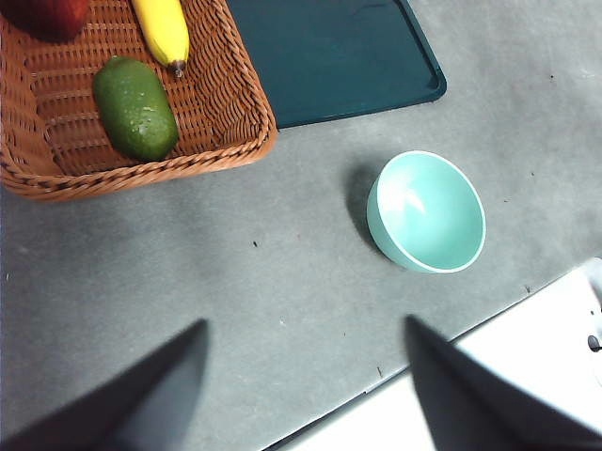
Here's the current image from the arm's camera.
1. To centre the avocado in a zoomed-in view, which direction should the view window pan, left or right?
left
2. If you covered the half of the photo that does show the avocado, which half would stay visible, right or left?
right
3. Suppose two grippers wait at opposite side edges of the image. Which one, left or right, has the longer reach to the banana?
right
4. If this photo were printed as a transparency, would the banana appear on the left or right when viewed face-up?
left
